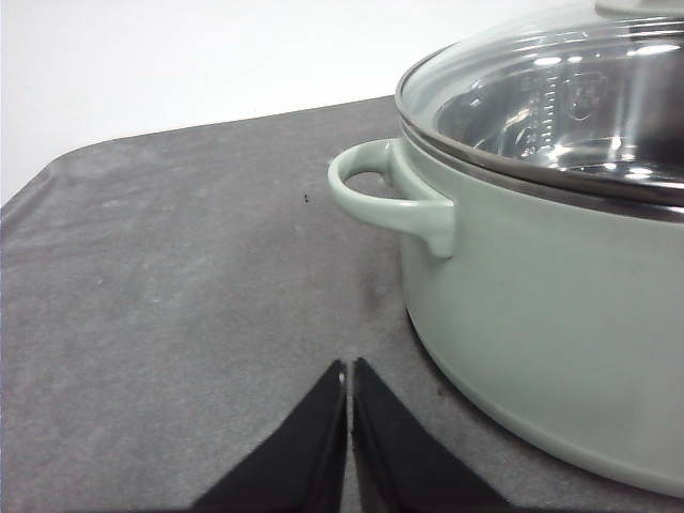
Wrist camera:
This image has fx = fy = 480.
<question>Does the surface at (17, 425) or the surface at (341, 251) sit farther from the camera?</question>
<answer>surface at (341, 251)</answer>
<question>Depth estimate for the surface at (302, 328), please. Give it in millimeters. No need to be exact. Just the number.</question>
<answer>322</answer>
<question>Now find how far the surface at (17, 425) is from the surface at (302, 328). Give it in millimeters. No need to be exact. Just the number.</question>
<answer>175</answer>
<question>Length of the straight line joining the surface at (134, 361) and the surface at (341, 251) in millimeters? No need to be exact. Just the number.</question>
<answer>169</answer>
